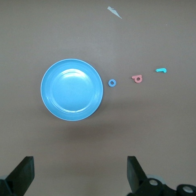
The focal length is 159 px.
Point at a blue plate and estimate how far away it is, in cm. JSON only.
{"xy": [72, 95], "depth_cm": 52.3}
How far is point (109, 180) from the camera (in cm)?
57.6
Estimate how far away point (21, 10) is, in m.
0.487
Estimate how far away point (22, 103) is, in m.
0.531
